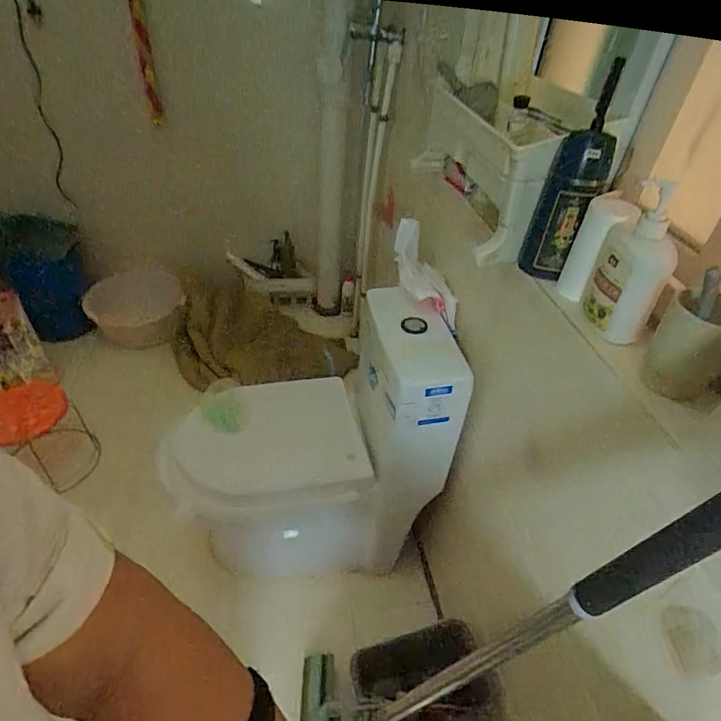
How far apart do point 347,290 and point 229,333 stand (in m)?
0.511

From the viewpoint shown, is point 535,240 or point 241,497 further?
point 241,497

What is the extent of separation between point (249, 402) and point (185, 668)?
34.79 inches

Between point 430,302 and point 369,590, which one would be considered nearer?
point 430,302

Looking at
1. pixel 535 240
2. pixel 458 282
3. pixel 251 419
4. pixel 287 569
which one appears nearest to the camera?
pixel 535 240

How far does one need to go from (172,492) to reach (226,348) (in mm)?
882

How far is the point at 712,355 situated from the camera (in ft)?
1.602

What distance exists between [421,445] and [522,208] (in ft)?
1.618

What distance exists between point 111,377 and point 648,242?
119.7cm

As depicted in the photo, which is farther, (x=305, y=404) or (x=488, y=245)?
(x=305, y=404)

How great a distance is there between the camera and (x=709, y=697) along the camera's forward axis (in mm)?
448

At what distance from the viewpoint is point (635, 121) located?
0.659 meters

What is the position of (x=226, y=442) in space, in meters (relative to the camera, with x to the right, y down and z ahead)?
(-0.312, 0.191, 1.097)

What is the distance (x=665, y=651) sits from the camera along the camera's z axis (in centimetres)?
49.2

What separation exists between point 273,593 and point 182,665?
1.153m

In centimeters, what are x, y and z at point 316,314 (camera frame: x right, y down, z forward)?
(-19.8, -20.6, 211.4)

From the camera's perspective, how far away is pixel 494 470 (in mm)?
1027

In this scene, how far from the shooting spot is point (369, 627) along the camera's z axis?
1.221 m

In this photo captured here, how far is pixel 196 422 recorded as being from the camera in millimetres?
1134

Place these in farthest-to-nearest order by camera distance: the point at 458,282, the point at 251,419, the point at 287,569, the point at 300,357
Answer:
the point at 300,357 → the point at 287,569 → the point at 251,419 → the point at 458,282

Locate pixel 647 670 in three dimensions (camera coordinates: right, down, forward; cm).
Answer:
(31.0, 33.6, 51.0)

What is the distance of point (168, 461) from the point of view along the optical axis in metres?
1.058

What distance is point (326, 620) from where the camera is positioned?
1.264 metres
